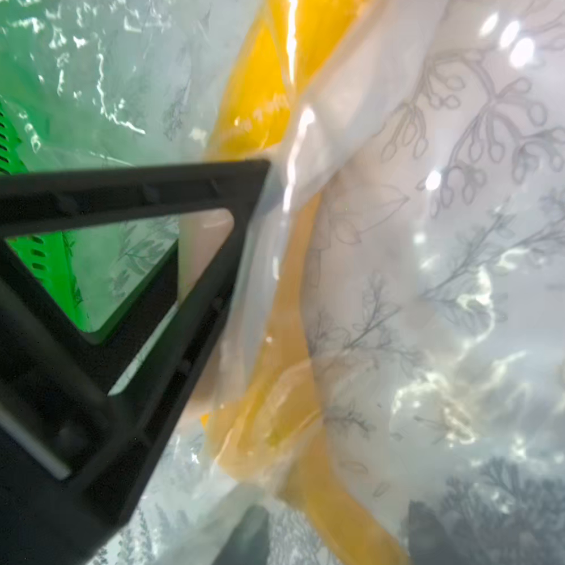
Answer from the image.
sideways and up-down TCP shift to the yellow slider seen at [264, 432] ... 2.2 cm to the left and 0.1 cm up.
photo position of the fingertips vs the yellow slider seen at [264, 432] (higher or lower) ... Lower.
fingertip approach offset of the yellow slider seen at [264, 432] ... 2.9 cm.
